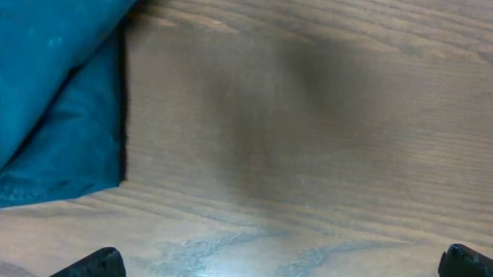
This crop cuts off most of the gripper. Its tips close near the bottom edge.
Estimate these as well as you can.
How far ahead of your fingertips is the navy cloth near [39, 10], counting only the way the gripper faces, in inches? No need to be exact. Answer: 7
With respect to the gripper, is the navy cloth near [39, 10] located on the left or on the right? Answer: left
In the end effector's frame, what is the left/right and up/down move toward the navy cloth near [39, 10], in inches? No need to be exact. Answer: 7 left, 2 up
